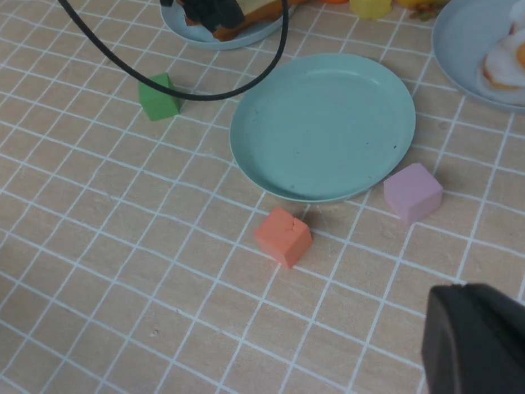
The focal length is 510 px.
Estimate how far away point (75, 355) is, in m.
0.479
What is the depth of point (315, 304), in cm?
44.9
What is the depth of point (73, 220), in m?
0.559
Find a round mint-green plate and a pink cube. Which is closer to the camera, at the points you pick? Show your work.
Round mint-green plate: pixel (324, 123), depth ~ 54.4 cm
Pink cube: pixel (411, 188), depth ~ 44.5 cm
Comparison: 44.5 < 54.4
Answer: pink cube
